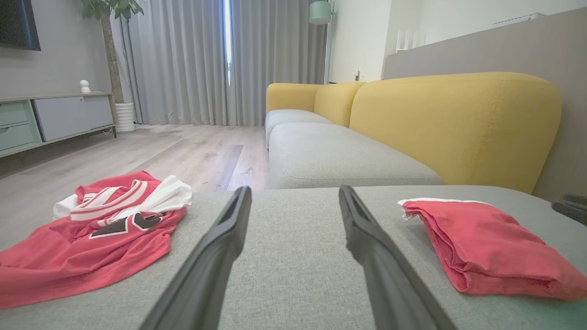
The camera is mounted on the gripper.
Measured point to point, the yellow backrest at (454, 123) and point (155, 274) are 93.0 cm apart.
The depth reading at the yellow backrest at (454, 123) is 76.5 cm.
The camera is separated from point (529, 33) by 78.2 cm.
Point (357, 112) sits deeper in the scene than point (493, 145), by 93.3 cm.
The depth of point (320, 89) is 265.3 cm.
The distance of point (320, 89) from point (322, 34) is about 139.3 cm.
